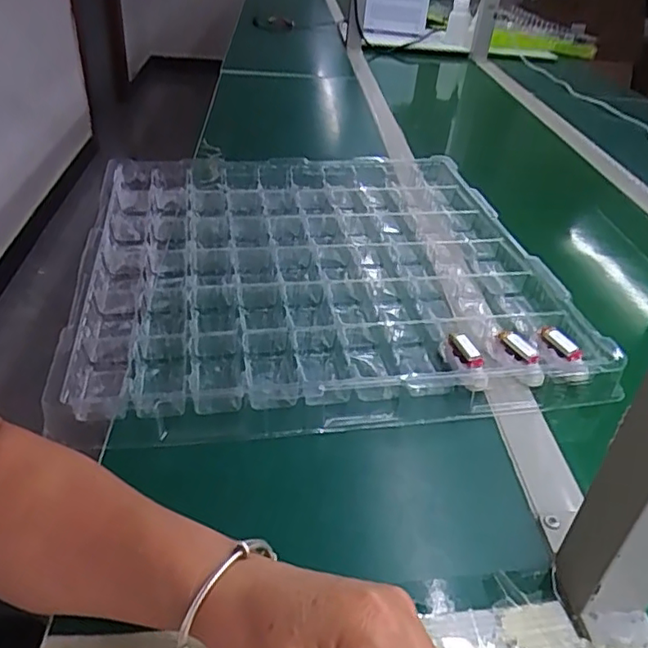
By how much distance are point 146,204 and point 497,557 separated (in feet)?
1.83

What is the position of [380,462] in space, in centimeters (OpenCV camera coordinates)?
(4.2, 10.3, 43.7)

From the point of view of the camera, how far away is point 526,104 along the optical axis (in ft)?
4.11

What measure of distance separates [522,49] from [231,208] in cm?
135.7

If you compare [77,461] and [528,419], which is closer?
[77,461]

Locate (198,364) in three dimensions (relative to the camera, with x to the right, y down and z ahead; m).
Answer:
(-0.108, 0.035, 0.504)

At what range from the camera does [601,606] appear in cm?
34.1

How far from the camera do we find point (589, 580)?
33.6cm

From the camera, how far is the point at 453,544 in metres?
0.39

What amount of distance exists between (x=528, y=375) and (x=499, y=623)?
0.22 meters

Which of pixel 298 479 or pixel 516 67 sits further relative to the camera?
pixel 516 67

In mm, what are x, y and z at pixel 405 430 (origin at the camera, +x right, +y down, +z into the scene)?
(63, 83, 456)

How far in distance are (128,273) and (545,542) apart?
45.9 cm

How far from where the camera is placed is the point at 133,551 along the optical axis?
28.3 cm

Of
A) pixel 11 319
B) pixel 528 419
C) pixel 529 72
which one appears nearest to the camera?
pixel 528 419

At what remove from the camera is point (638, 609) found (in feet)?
1.12

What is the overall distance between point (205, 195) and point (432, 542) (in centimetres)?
51.4

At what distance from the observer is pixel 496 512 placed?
1.335 feet

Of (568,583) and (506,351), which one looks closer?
(568,583)

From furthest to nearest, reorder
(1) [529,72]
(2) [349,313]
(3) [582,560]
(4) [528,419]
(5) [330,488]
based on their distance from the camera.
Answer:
1. (1) [529,72]
2. (2) [349,313]
3. (4) [528,419]
4. (5) [330,488]
5. (3) [582,560]

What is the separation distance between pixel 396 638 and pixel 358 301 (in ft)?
1.33

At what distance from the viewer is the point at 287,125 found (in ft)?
4.19

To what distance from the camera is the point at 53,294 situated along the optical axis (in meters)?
1.90
